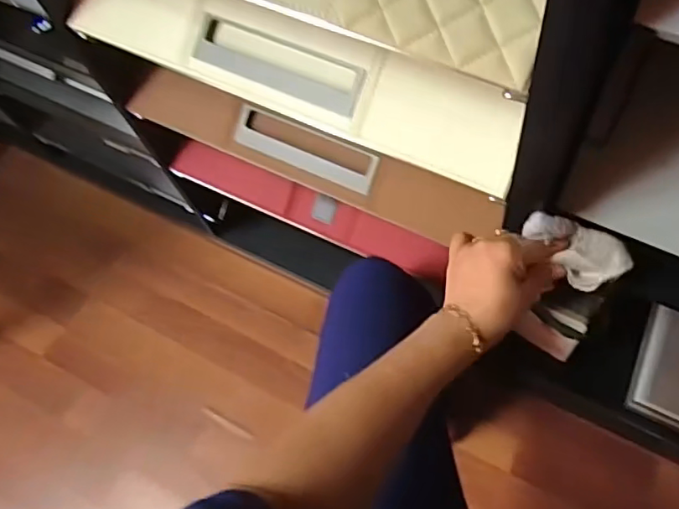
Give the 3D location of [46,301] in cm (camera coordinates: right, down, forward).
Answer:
(-58.7, 8.4, 131.6)

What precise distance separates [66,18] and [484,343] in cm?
58.5

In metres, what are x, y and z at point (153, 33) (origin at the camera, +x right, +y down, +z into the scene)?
(-0.200, -0.245, 0.639)

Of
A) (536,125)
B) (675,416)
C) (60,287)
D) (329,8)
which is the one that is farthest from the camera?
(60,287)

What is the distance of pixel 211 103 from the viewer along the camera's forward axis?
75.7 cm

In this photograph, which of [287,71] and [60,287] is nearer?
[287,71]

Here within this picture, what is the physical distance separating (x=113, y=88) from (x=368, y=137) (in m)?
0.417

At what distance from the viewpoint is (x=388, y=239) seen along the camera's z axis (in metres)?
0.811

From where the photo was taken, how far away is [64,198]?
1.374m

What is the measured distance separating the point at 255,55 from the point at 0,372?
91.6 cm

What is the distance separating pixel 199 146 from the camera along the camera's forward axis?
0.874 metres

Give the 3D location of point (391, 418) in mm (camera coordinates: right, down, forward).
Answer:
(38, 110, 403)

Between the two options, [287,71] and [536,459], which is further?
[536,459]

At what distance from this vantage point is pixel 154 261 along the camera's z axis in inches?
47.70

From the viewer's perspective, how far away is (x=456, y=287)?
48.8 centimetres

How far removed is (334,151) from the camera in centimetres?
70.1

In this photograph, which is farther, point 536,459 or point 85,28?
point 536,459

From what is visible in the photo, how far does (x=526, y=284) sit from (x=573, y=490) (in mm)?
618

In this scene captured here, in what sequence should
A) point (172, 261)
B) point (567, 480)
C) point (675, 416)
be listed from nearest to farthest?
point (675, 416)
point (567, 480)
point (172, 261)

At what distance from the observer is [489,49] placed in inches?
15.05

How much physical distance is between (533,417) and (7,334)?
3.332 ft

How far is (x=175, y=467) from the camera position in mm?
1008

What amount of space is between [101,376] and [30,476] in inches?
8.28
